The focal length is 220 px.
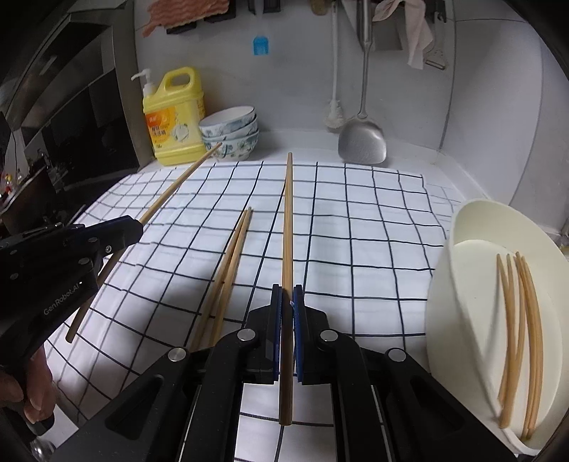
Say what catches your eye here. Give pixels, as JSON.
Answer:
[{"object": "cream oval plastic basin", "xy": [462, 284]}]

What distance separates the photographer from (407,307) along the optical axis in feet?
0.584

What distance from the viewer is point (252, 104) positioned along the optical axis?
404mm

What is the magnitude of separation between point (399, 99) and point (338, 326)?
0.464m

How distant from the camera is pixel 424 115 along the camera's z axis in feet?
1.179

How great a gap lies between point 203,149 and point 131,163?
0.228 m

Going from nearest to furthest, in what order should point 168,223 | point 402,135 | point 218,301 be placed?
point 218,301, point 168,223, point 402,135

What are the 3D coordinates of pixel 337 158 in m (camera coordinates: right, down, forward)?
(0.107, -0.172, 0.416)

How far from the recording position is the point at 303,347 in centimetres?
7.5

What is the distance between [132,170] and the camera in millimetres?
445

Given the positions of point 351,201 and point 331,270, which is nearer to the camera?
point 331,270

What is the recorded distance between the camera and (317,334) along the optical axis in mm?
80

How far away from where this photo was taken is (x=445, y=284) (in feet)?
0.405

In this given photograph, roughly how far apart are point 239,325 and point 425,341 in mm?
167

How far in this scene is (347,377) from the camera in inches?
2.18

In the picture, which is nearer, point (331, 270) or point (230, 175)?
point (331, 270)

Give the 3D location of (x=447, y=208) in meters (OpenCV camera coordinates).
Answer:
(0.263, -0.056, 0.281)

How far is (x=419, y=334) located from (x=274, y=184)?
0.283 m
